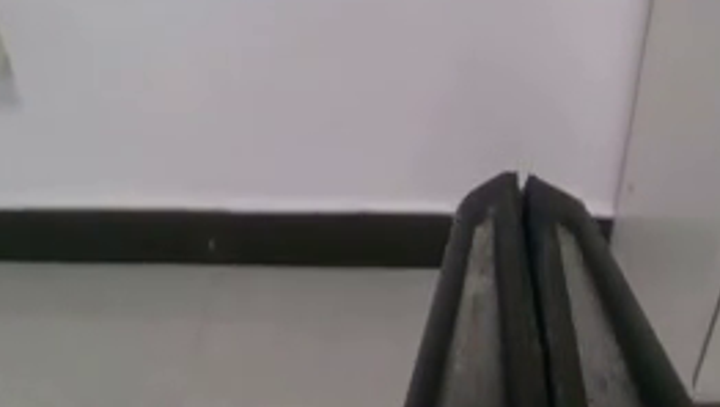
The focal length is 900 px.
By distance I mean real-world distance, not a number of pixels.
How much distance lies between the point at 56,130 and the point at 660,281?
1.646 ft

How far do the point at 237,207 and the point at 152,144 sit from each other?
3.58 inches

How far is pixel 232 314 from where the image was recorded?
2.639 ft

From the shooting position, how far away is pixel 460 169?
768mm

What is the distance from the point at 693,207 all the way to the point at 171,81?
0.416m

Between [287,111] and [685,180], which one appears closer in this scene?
[685,180]

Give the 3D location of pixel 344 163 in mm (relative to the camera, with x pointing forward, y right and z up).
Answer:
(772, -12, 34)

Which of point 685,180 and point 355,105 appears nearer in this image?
point 685,180

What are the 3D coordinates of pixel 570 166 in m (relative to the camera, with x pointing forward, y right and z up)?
(0.758, 0.180, 0.032)

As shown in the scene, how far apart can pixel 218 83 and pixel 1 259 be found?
0.938 feet

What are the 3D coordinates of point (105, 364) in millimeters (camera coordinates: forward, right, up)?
(775, -215, -137)

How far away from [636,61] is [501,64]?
106 mm

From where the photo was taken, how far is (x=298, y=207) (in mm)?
802

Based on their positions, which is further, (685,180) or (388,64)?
(388,64)

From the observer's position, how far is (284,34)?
2.303 feet

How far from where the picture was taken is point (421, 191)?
785 millimetres

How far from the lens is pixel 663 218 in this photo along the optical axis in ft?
2.000

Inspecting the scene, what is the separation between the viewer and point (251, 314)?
803 millimetres

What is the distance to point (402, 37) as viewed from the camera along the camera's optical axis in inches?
27.34

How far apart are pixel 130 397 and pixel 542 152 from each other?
0.399m

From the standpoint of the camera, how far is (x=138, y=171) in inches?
31.14
